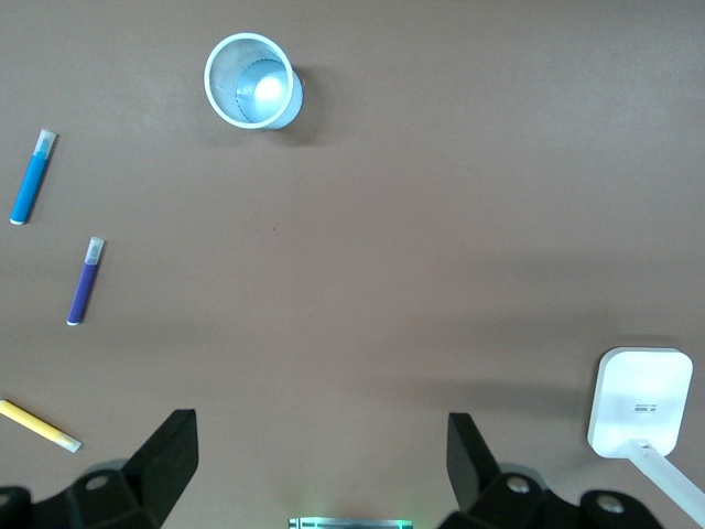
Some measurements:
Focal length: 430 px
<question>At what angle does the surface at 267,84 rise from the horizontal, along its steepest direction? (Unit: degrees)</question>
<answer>roughly 2 deg</answer>
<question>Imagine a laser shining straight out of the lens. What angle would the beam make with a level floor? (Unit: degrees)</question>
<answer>roughly 76 deg</answer>
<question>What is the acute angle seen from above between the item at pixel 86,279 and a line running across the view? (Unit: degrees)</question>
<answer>roughly 66 deg</answer>
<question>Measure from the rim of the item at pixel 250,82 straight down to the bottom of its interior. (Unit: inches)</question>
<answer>roughly 3.6 in</answer>
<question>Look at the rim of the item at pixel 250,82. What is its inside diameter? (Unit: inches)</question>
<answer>roughly 3.3 in</answer>
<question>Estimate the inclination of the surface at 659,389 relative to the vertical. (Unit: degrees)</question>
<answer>roughly 89 deg</answer>
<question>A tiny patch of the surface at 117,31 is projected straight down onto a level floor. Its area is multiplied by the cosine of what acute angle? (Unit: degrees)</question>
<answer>roughly 0 deg</answer>
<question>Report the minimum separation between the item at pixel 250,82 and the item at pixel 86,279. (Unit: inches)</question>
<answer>roughly 10.0 in</answer>
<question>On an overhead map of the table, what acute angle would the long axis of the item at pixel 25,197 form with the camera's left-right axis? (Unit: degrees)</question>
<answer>roughly 63 deg</answer>
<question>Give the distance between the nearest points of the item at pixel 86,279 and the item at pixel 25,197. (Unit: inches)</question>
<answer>roughly 3.3 in</answer>
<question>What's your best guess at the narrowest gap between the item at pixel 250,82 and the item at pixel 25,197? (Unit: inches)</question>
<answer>roughly 9.3 in</answer>
